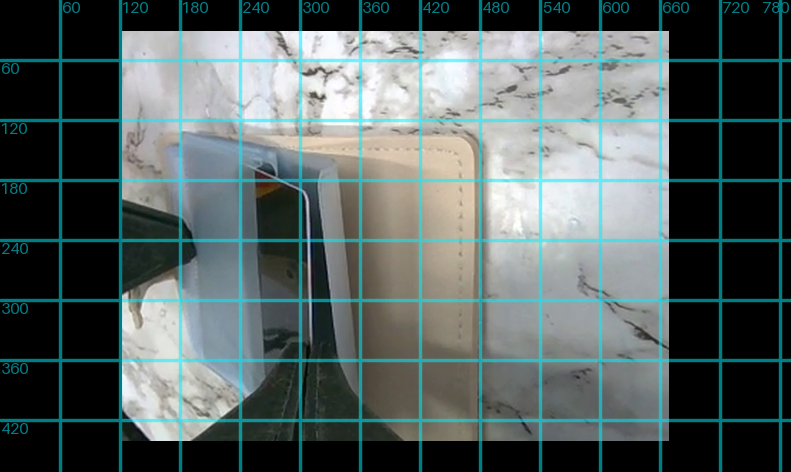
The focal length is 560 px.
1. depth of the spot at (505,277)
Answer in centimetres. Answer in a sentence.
The camera's distance to the spot at (505,277) comes out to 12.8cm.
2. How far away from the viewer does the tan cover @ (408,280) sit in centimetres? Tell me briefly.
The tan cover @ (408,280) is at a depth of 14.8cm.
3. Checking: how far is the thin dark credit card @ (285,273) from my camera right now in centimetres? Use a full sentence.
From where the picture was taken, the thin dark credit card @ (285,273) is about 15.8cm away.
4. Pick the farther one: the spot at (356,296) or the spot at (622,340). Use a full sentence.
Comparing the spot at (356,296) with the spot at (622,340), the object at greater depth is the spot at (356,296).
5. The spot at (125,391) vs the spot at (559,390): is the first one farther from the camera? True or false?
True
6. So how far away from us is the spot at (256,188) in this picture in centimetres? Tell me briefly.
From the lens, the spot at (256,188) is about 16.4cm away.
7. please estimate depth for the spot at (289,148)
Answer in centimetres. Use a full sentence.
The distance between the lens and the spot at (289,148) is 17.0cm.
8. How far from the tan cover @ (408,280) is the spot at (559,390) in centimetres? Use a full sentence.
The straight-line distance between the spot at (559,390) and the tan cover @ (408,280) is 4.6cm.
